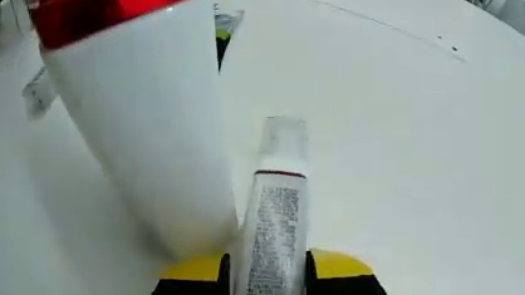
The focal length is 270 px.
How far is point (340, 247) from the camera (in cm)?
13.0
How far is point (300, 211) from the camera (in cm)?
11.3
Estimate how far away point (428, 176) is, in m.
0.16
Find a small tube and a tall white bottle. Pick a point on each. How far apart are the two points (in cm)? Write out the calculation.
Small tube: pixel (269, 284), depth ≈ 8.8 cm
Tall white bottle: pixel (118, 42), depth ≈ 4.1 cm
Difference in the image plane ≈ 7.7 cm
Depth difference = 8.8 − 4.1 = 4.7 cm
Total distance = √(difference in the image plane² + depth difference²) = √(7.7² + 4.7²) = 9.0 cm
